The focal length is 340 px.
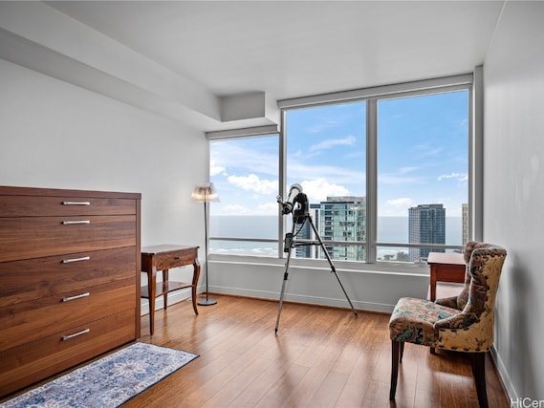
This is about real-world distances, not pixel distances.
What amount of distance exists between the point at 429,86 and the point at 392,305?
7.91ft

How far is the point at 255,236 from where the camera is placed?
473 cm

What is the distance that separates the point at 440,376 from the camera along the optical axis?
236 cm

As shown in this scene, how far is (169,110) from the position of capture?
12.8 ft

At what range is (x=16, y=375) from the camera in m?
2.21

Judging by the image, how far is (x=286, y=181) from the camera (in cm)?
449

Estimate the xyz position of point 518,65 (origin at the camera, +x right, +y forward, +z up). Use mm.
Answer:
(1435, 1946, 806)

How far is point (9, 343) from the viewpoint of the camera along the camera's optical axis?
2164 millimetres

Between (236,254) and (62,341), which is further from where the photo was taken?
(236,254)

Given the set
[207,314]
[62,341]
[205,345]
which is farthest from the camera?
[207,314]

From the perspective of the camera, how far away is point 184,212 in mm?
4528

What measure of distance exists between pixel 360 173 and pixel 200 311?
8.15ft

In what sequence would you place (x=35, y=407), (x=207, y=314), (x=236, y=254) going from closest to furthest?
(x=35, y=407) → (x=207, y=314) → (x=236, y=254)

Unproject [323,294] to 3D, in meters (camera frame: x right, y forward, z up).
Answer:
(0.63, 4.11, -1.09)

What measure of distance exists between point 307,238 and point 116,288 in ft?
7.56

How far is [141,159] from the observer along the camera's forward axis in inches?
153

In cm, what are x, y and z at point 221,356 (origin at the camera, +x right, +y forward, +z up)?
(-40, 274, -121)

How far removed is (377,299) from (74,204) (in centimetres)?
312

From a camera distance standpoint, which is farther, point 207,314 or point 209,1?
point 207,314

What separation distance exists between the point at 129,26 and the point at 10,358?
2431mm

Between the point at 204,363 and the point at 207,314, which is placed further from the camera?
the point at 207,314

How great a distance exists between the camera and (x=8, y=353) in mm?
2162

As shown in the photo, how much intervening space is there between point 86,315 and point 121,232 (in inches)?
27.2
